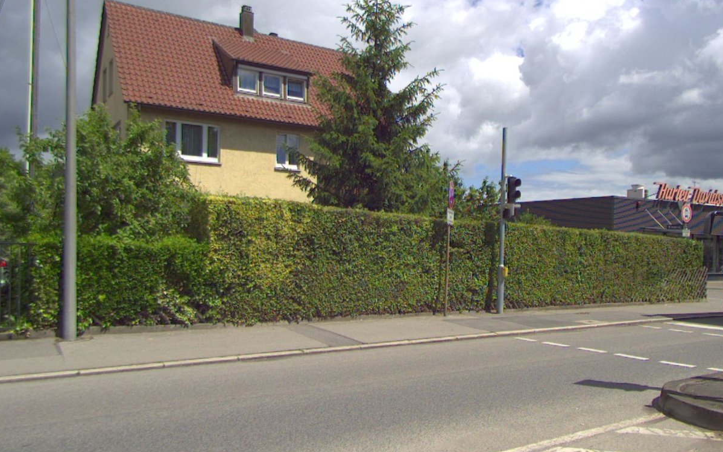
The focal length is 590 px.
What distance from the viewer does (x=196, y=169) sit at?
76.3 ft

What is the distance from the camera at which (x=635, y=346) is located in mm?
9312

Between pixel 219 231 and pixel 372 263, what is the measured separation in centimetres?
327

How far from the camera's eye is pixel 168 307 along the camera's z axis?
9.98 m

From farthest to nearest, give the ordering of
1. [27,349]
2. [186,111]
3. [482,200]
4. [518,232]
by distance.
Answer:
[482,200] → [186,111] → [518,232] → [27,349]

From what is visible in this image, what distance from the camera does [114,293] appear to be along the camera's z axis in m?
9.49

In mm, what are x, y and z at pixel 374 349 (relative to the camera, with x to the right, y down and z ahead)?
(192, 1747, 8625)

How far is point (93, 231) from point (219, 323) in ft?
8.39

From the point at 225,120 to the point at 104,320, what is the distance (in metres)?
15.5

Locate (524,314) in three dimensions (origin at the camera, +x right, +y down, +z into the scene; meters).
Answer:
(3.57, 1.86, 12.81)

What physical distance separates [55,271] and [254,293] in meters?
3.22

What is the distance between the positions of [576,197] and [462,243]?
20933mm

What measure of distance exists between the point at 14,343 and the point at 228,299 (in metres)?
3.33

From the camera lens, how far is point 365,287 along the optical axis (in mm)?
12068

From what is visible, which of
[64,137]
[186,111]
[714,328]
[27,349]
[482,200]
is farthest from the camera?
[482,200]

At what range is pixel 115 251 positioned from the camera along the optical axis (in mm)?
9412

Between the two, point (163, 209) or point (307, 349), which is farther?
point (163, 209)

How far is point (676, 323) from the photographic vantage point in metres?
12.4

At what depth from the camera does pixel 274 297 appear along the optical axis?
1100cm

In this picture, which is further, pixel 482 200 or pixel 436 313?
pixel 482 200

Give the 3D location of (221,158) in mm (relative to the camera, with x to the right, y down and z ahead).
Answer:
(-5539, -2573, 23767)

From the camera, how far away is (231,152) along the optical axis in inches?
947

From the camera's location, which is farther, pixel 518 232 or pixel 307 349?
pixel 518 232
